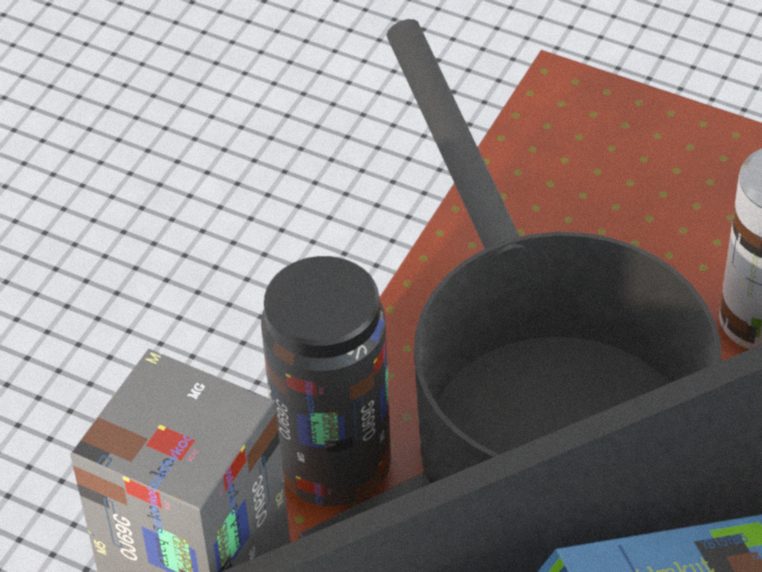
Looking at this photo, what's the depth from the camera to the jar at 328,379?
Roughly 1.17m
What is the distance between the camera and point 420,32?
Roughly 1.34m
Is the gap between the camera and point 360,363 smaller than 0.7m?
No
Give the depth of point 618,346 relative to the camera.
Roughly 1.33m
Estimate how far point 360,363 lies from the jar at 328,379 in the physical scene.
Roughly 0.02m
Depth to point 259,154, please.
Roughly 2.47m
